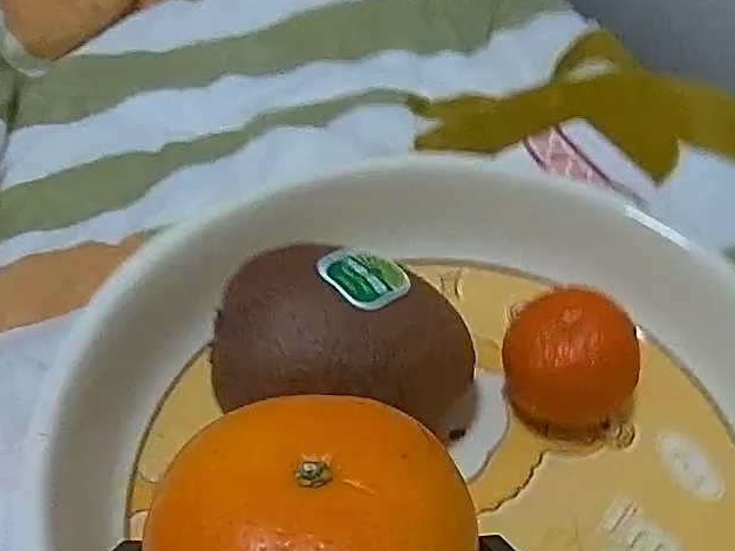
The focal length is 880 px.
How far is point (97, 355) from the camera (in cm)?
20.6
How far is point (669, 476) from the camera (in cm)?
21.7
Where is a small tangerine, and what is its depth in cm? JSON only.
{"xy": [570, 356], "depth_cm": 20.8}
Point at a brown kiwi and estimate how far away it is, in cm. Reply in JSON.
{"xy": [345, 339], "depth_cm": 19.4}
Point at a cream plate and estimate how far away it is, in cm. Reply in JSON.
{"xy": [104, 362], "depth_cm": 20.8}
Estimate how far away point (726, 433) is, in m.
0.223
